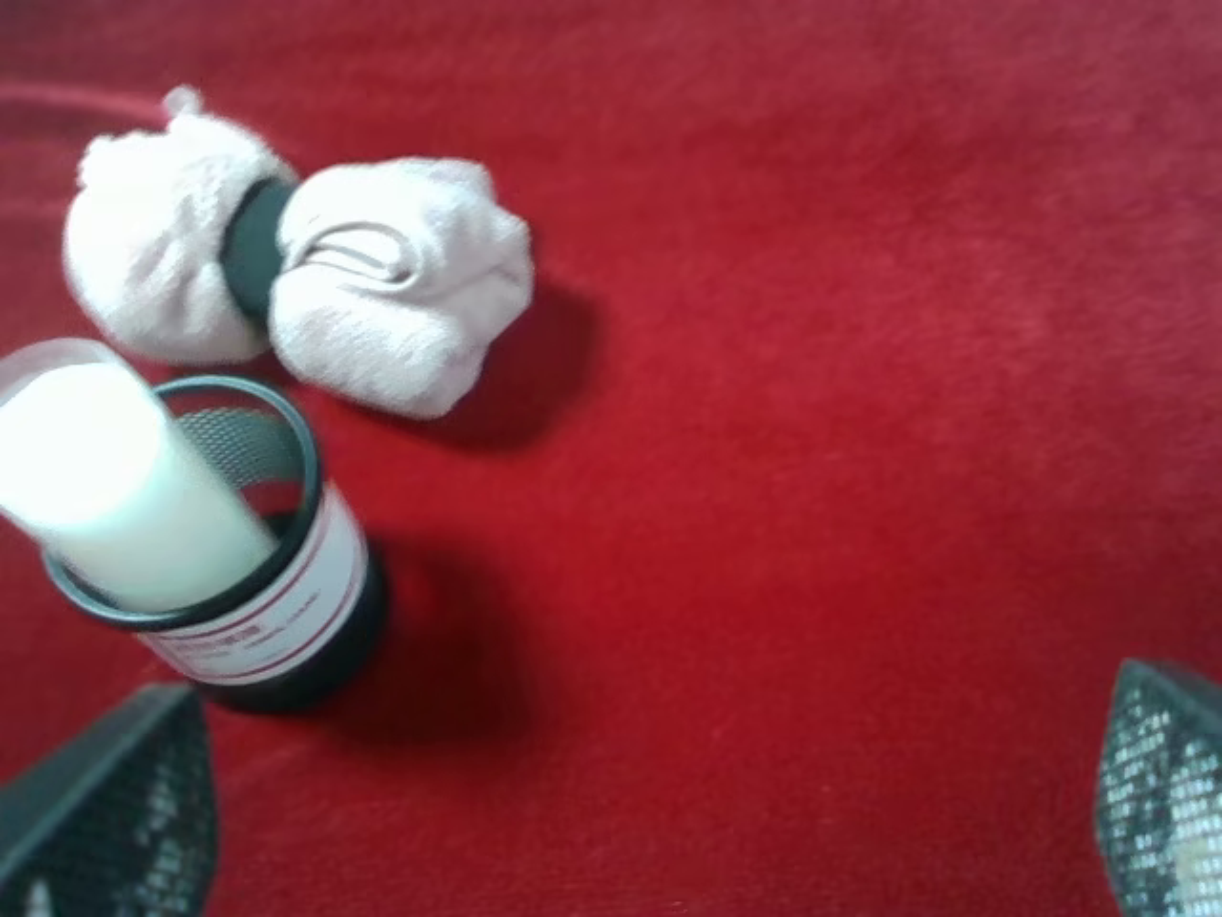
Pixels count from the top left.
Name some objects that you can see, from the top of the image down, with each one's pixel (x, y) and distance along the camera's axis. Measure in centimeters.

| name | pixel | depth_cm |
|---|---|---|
| rolled white towel | [394, 287] | 42.3 |
| black mesh cup | [293, 631] | 37.9 |
| black mesh cup | [1159, 780] | 10.3 |

